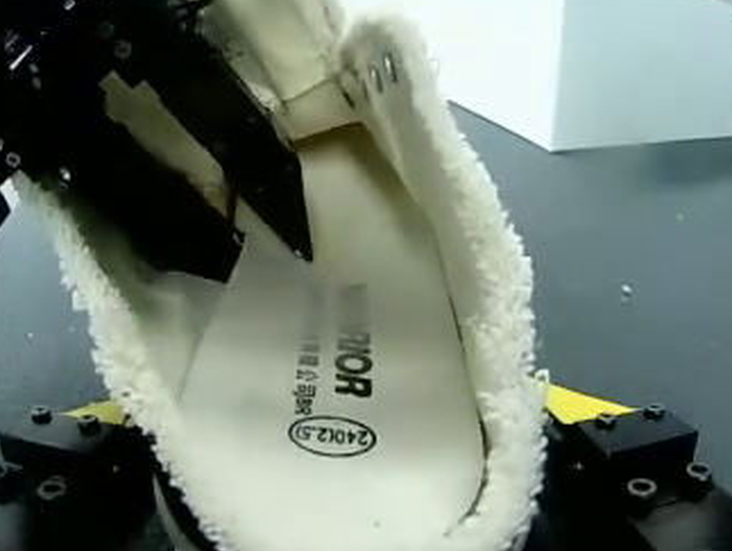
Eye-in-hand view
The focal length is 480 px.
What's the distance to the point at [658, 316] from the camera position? 16.7 cm
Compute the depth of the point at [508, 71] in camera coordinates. 34.6 cm
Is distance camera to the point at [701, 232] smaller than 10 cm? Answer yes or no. no
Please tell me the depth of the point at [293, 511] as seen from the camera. 8.1 cm
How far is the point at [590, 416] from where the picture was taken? 9.0 cm
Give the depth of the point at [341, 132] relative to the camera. 19.4 cm
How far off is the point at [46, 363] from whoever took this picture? 14.4 cm
